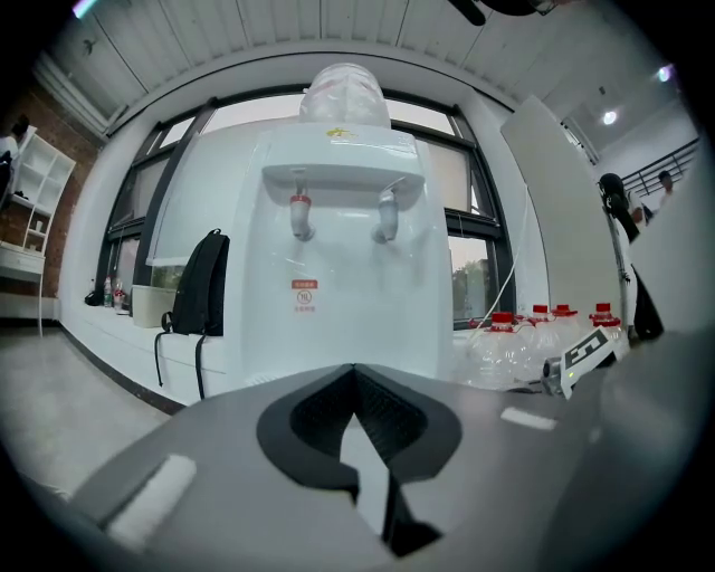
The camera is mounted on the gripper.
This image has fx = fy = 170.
Of the black backpack at (202, 285) and the surface at (466, 242), the lower depth value goes to the black backpack at (202, 285).
As the crow flies, the surface at (315, 307) to the black backpack at (202, 285) is 69.7 cm.
The scene depth at the surface at (431, 339) is 20.4 cm.
The camera is separated from the surface at (454, 261) by 113.5 cm.
The nearer to the camera, of the surface at (417, 152) and the surface at (442, 173), is the surface at (417, 152).
The scene depth at the surface at (408, 304) is 22.5 cm.
